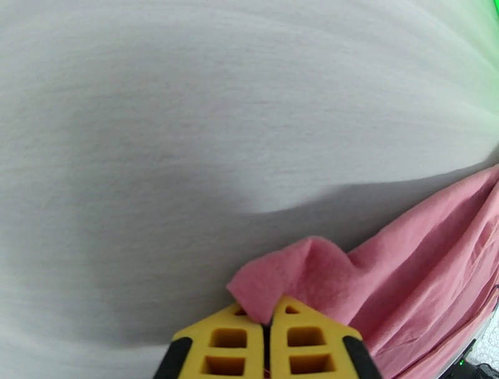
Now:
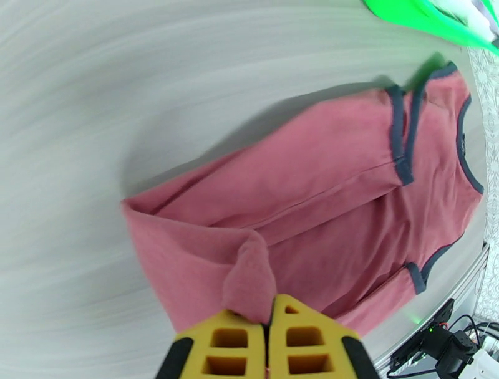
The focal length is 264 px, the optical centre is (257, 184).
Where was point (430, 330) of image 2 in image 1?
[460, 364]
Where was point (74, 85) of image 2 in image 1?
[408, 32]
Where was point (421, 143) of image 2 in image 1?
out of view
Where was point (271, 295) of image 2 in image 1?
on the gripper
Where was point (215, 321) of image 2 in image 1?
on the gripper
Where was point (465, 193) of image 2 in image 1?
out of view
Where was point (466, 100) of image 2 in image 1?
out of view
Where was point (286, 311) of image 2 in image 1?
on the gripper
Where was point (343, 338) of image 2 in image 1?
on the gripper
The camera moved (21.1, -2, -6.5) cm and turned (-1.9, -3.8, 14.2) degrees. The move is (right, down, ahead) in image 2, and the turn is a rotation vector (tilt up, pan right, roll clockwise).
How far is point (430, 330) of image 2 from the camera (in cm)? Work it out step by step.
In image 1: (460, 364)
Lens distortion: too large to triangulate
Depth by eye ≈ 35.8 cm
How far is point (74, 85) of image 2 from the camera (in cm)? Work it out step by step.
In image 1: (408, 32)
Lens distortion: too large to triangulate
Depth by eye ≈ 15.7 cm
